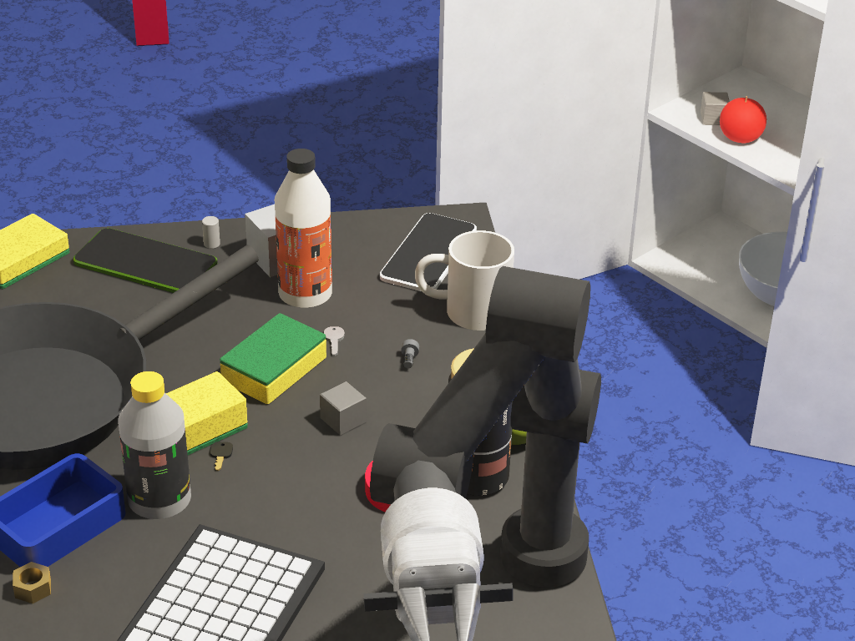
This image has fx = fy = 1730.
I want to know how far the cube near (343, 408) is from the nut near (30, 575).
Answer: 0.35 m
I want to know how far the phone near (143, 259) is from the bottle near (154, 450).
Answer: 0.43 m
I want to know how far the spot at (531, 548) is from the spot at (310, 592).
Answer: 0.21 m
I want to know how far the spot at (237, 549) is from the spot at (595, 553).
Answer: 1.03 m
I want to know how far the spot at (771, 147) is from the spot at (852, 43).
Answer: 0.56 m
